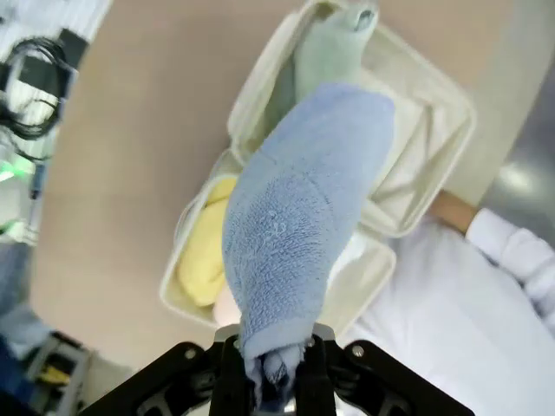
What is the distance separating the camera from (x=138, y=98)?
0.43m

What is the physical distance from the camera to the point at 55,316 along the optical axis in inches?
22.78

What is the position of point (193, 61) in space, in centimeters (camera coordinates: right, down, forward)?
(-12.4, -22.7, 41.5)

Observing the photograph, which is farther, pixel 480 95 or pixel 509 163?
pixel 509 163

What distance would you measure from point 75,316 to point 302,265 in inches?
27.19

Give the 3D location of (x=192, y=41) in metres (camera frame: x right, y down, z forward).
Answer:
(-0.126, -0.257, 0.402)

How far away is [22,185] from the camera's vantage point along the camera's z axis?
22.81 inches

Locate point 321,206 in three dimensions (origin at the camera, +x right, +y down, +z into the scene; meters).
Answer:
(0.019, -0.004, 0.135)

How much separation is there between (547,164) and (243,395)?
232.9cm

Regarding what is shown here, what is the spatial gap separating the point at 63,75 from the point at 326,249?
2.201 feet

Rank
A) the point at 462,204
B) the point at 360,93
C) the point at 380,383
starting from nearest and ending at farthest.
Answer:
the point at 380,383 → the point at 360,93 → the point at 462,204

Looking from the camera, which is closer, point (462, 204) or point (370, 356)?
point (370, 356)

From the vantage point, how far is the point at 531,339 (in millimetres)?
318

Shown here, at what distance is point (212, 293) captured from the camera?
1.479 feet

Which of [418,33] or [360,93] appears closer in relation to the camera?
[360,93]

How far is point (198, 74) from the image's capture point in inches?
16.67

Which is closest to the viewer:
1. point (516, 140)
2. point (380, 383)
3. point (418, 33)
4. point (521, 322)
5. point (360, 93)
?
point (380, 383)

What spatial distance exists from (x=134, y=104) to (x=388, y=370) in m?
0.48

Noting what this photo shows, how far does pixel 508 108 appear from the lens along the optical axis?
134.2 cm

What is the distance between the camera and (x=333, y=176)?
151 mm

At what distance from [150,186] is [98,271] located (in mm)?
218

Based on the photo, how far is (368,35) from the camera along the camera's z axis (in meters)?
0.24

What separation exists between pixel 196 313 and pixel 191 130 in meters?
0.27
